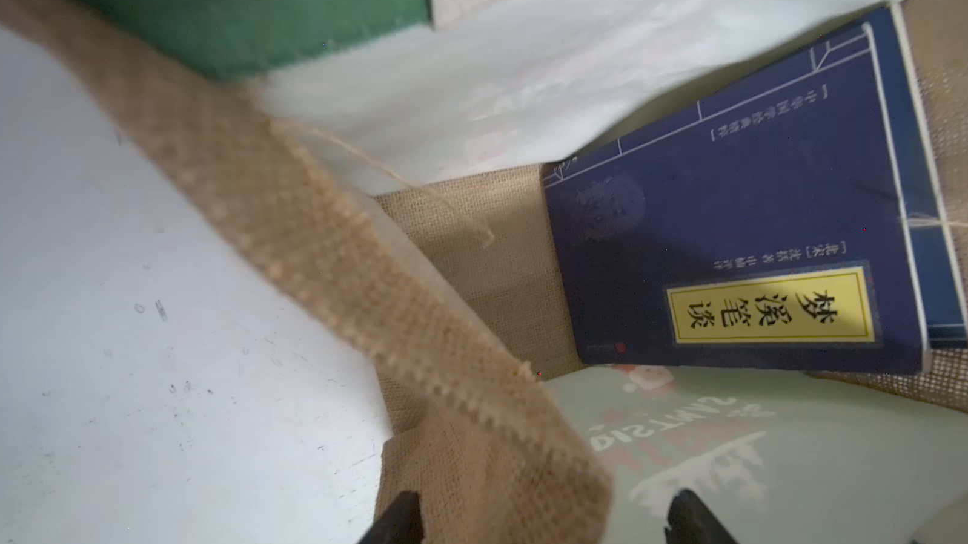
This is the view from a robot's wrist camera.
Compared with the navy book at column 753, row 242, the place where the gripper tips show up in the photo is lower.
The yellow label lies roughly 0.153m from the fingertips.
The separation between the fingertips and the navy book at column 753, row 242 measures 0.156m.
